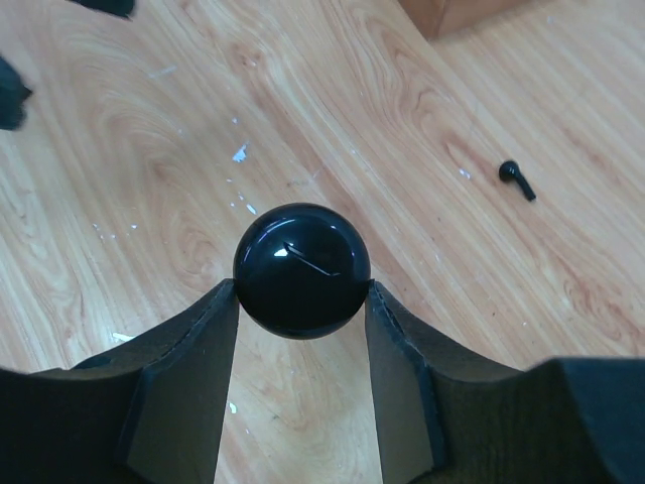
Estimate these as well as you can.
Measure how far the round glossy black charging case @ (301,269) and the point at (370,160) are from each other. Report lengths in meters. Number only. 0.166
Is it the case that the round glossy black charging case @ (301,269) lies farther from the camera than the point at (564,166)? No.
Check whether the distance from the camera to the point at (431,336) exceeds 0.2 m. No.
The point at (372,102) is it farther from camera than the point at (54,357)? Yes.
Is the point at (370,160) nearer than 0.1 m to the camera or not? No.
